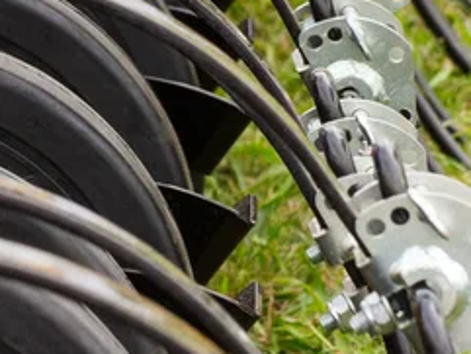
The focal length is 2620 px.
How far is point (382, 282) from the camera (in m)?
1.479
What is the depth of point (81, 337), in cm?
138.8
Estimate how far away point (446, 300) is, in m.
1.466
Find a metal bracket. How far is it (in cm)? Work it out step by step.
Position in the image: (360, 53)
Edges: (303, 12), (415, 92)
Size in the image = √((415 - 303)² + (92 - 12)²) = 138 px
True size ≈ 8.7 cm
Distance = focal length × true size / size in the image = 2620 × 8.7 / 138 = 165.2 cm
